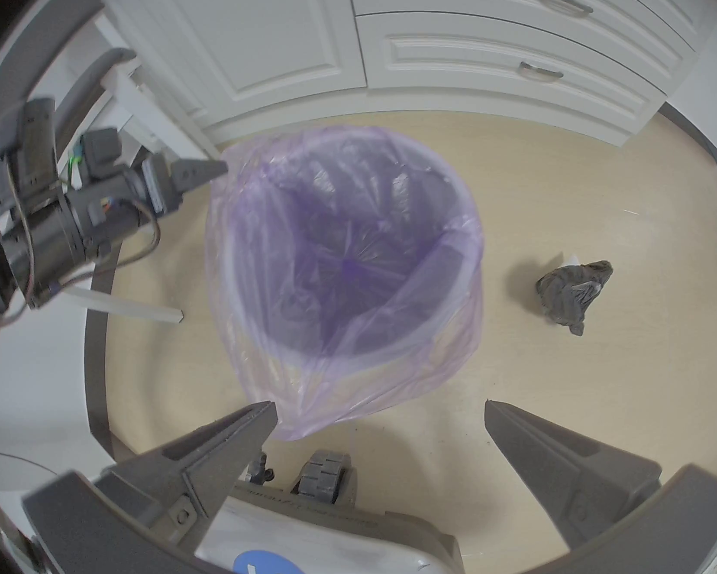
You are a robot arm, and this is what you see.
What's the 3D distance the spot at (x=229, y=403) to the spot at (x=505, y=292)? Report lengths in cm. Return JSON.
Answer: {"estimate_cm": 61.0}
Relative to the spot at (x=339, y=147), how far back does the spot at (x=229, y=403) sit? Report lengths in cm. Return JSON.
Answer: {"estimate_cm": 20.6}
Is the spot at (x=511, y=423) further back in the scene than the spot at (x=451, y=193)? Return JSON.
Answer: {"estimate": false}
